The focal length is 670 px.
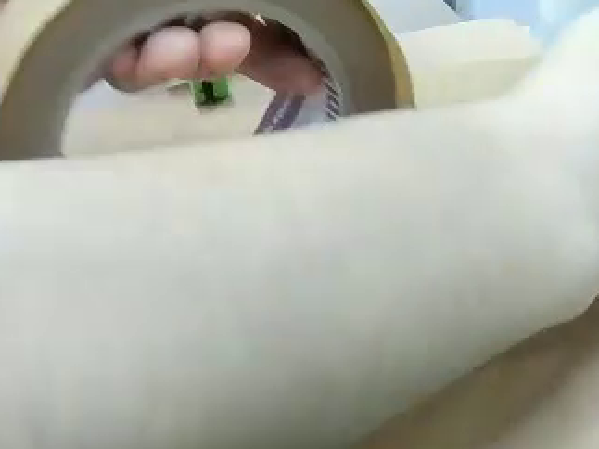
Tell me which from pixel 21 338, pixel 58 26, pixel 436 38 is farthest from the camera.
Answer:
pixel 436 38

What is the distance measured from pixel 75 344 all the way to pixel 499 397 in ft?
0.430

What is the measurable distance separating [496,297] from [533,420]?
6.4 centimetres

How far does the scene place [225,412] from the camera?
9.8cm

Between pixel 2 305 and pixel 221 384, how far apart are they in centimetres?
3.4

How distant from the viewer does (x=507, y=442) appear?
0.170 metres

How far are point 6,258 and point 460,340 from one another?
8.4 cm

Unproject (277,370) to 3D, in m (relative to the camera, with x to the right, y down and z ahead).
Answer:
(-0.003, 0.023, 0.103)

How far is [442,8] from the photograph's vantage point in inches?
22.97

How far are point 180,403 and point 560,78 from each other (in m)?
0.128

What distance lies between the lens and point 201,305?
9.8 cm

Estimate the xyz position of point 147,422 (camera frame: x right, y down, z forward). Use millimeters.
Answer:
(-22, 28, 91)

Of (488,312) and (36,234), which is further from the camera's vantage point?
(488,312)

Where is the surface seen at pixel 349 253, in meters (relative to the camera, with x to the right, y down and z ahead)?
(0.008, 0.005, 0.112)

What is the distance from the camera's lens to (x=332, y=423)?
0.113 m

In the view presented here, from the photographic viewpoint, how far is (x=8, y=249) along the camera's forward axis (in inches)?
3.52

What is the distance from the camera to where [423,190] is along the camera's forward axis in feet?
0.410

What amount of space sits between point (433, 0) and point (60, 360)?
0.581 meters

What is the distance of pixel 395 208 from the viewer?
0.394ft

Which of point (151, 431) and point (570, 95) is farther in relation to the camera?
point (570, 95)

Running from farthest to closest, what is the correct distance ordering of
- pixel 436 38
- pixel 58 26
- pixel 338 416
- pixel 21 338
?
1. pixel 436 38
2. pixel 58 26
3. pixel 338 416
4. pixel 21 338

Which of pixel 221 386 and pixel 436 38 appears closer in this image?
pixel 221 386

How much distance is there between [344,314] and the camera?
0.359 feet
